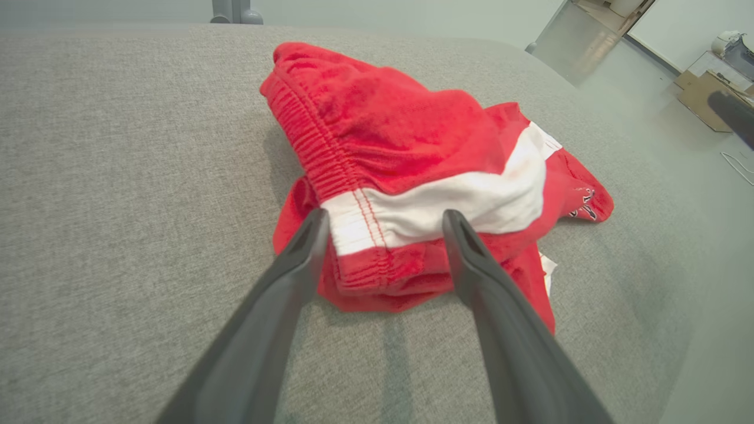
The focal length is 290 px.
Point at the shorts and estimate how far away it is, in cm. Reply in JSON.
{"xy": [382, 235], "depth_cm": 10.7}
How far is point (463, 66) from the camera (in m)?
0.370
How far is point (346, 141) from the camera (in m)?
0.114
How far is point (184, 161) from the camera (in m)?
0.161
